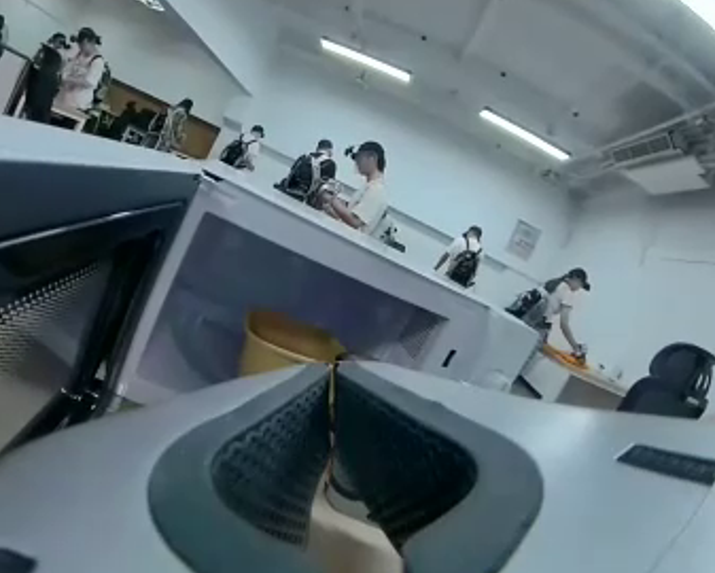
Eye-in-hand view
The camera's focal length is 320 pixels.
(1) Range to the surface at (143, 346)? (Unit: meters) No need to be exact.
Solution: About 0.26 meters
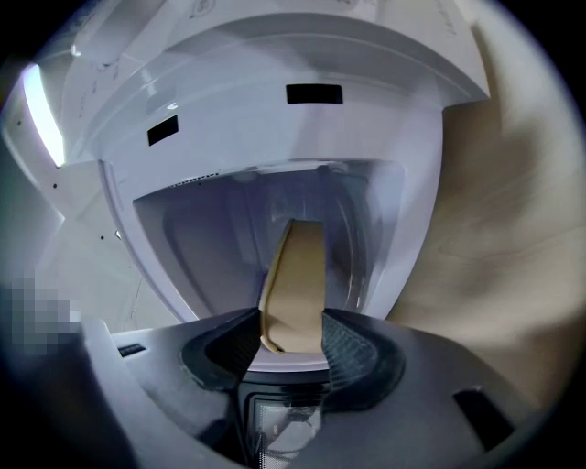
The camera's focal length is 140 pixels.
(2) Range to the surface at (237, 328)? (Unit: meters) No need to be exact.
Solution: About 0.07 meters
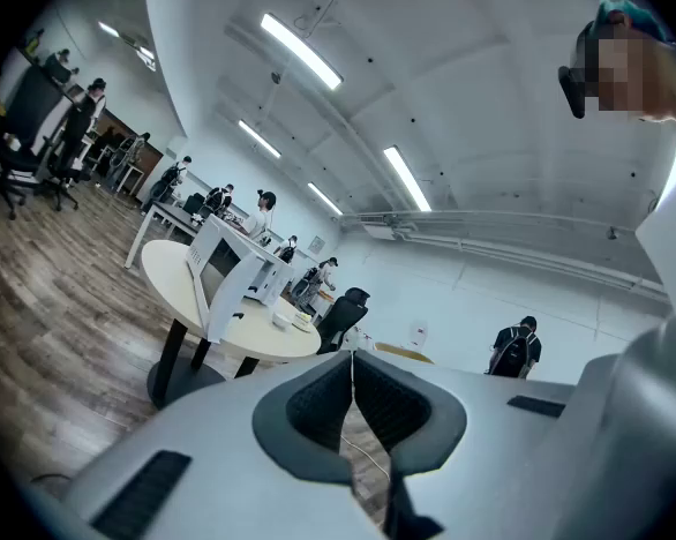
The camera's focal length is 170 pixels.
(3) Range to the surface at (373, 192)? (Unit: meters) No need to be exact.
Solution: About 3.84 meters
